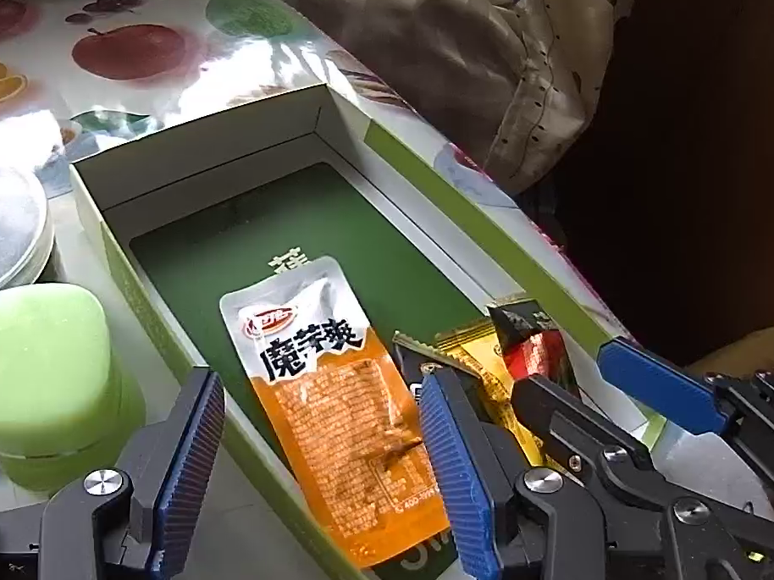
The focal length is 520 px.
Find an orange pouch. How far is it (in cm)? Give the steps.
Position in the image: (337, 400)
Opposite edges: (279, 440), (403, 382)
Size in pixels = √((403 − 279)² + (440 − 382)²) = 137 px
True size ≈ 5.0 cm
Depth = focal length × true size ÷ size in pixels = 520 × 5.0 ÷ 137 = 19.0 cm
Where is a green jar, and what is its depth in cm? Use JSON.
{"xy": [41, 385], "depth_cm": 11.6}
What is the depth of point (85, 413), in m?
0.12
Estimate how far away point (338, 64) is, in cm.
36.3
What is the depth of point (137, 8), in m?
0.38
